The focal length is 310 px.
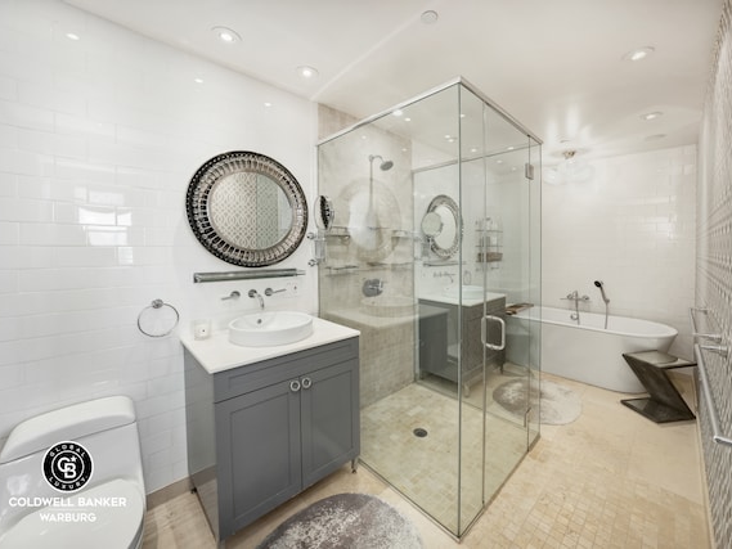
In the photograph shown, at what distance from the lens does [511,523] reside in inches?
63.7

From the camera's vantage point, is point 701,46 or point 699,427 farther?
point 699,427

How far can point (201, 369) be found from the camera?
1592 mm

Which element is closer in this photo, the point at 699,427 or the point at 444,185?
the point at 444,185

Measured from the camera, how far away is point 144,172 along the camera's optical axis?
1745mm

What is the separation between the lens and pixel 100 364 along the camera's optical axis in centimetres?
167

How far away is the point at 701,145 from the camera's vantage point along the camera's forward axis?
2557mm

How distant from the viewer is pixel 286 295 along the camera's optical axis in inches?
90.7

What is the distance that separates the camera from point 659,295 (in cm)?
343

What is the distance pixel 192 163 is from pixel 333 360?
1.44 m

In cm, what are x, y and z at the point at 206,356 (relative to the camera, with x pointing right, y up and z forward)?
(-78, -41, 157)

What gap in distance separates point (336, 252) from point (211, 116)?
3.93 ft

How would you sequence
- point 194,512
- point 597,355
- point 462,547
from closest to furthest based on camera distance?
1. point 462,547
2. point 194,512
3. point 597,355

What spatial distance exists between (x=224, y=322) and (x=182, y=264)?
438 mm

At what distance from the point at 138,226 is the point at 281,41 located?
1299mm

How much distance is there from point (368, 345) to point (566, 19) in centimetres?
230

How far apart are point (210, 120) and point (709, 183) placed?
3314 millimetres

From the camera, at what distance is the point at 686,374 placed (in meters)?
3.28

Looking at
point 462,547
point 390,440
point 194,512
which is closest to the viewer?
point 462,547

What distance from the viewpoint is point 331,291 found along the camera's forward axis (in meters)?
2.48

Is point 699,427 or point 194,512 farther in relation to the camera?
point 699,427

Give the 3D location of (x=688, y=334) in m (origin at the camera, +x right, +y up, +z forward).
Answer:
(3.58, -0.67, 3.25)

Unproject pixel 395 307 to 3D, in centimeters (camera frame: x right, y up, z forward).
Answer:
(25, -27, 254)
